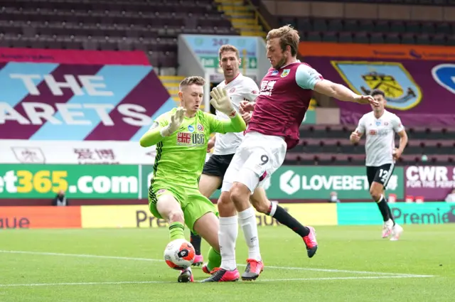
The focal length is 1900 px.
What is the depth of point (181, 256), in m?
15.76
